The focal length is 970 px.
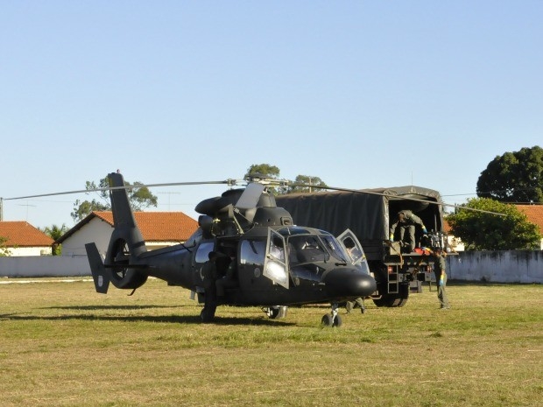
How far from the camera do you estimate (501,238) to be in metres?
59.6

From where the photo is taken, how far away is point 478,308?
24984mm

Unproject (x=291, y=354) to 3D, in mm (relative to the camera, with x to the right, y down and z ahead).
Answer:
(299, 2285, 14727)

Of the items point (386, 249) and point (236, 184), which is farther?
point (386, 249)

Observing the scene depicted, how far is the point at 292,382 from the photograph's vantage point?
38.2 feet

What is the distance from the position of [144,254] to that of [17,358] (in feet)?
31.6

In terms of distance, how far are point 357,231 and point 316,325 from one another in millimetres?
6494

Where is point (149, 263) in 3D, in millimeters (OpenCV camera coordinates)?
(-3034, 1479, 24109)

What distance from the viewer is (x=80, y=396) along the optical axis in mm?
10875

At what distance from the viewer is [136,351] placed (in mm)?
15648

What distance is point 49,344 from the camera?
676 inches

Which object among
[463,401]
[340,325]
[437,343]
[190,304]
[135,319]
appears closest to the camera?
[463,401]

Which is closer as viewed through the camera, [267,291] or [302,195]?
[267,291]

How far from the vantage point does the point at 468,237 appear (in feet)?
200

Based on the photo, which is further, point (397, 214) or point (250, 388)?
point (397, 214)

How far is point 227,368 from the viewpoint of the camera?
13.0 metres

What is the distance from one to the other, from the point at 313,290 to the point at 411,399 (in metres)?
9.22

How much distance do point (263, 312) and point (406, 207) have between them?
215 inches

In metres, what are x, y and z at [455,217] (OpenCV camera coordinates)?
(11.86, 0.90, 62.47)

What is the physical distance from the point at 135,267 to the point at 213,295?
3.46 m

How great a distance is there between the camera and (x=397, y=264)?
2547cm

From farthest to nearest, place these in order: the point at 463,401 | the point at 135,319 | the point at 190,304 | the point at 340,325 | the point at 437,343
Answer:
the point at 190,304 > the point at 135,319 > the point at 340,325 > the point at 437,343 > the point at 463,401

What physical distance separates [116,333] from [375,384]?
8927 mm
